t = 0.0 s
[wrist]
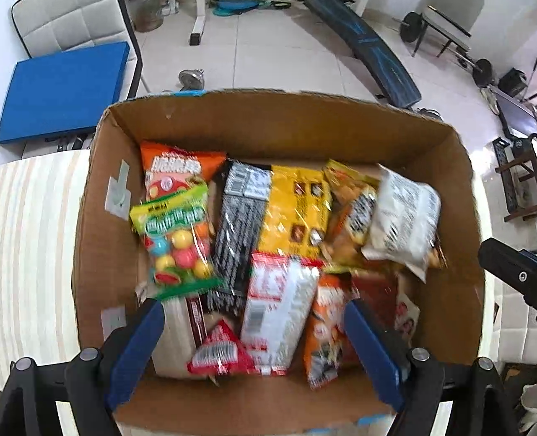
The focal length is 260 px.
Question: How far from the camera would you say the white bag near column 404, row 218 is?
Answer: Somewhere near 21.2 cm.

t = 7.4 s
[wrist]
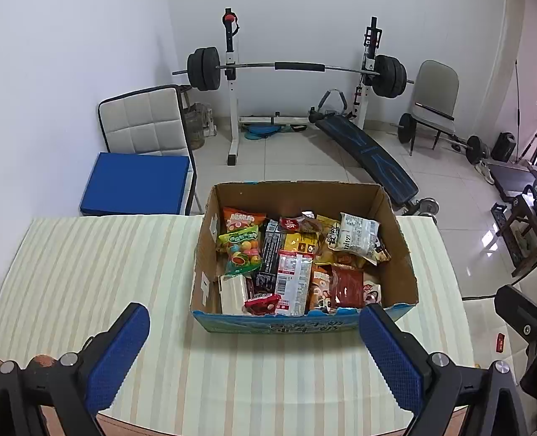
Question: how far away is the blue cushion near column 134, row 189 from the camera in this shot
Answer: 89.6 cm, roughly.

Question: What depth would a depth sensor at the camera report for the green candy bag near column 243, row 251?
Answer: Maybe 44.5 cm.

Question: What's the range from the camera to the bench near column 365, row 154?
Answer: About 184.3 cm from the camera.

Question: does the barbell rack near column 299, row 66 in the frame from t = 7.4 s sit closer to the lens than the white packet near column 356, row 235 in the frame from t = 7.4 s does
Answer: no

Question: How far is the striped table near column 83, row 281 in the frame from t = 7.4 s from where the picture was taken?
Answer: I'd say 44.8 cm.

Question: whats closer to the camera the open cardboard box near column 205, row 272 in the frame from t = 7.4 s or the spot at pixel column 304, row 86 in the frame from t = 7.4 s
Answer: The open cardboard box near column 205, row 272 in the frame from t = 7.4 s is closer.

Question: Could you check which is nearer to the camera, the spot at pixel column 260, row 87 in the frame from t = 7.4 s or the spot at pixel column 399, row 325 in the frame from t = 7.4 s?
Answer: the spot at pixel column 399, row 325 in the frame from t = 7.4 s

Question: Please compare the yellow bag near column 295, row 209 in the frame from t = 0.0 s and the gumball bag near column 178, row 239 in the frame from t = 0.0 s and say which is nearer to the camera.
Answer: It's the gumball bag.

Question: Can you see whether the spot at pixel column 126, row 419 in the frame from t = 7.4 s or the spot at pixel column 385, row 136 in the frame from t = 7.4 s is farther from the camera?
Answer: Probably the spot at pixel column 385, row 136 in the frame from t = 7.4 s.

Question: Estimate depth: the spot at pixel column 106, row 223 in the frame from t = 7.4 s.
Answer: Its depth is about 55.9 cm.

